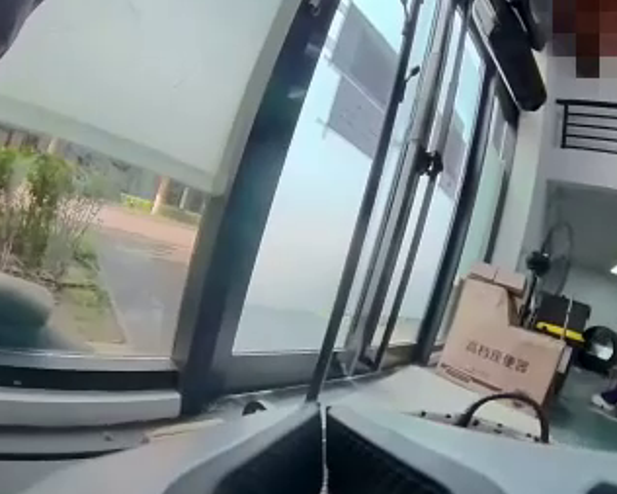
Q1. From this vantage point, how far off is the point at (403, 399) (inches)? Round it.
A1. 50 in

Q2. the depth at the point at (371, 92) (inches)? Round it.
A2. 43 in

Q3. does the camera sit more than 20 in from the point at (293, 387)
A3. Yep

